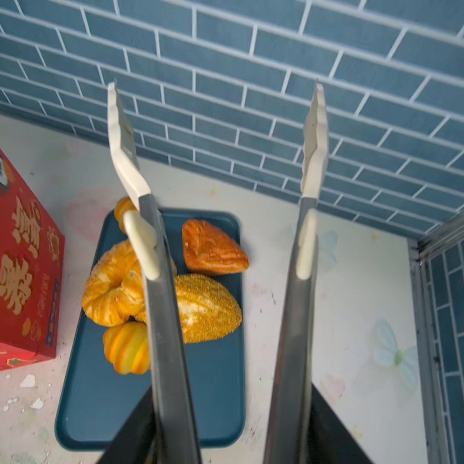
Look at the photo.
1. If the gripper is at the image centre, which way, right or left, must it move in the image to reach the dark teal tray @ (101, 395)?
left
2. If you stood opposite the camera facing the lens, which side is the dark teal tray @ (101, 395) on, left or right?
right
